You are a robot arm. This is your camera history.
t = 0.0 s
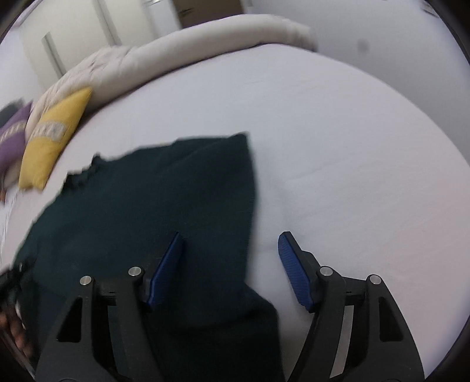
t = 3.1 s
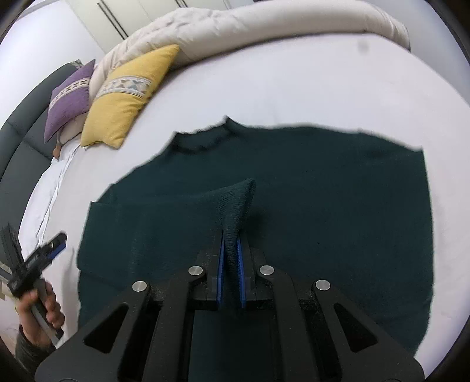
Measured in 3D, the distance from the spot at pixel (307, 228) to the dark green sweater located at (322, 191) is 4cm.
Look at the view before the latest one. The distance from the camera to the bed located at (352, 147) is 16cm.
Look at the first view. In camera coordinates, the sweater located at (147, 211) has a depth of 15cm.
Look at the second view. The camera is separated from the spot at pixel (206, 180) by 21cm.
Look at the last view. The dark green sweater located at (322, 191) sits 15cm from the camera.
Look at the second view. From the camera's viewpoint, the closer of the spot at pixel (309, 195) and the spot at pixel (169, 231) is the spot at pixel (309, 195).
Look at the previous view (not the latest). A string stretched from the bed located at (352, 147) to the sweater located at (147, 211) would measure 22cm.
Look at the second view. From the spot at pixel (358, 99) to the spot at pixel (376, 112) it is 4cm.
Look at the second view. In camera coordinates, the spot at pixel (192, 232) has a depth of 17cm.
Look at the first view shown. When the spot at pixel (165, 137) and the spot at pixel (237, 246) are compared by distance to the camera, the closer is the spot at pixel (237, 246).
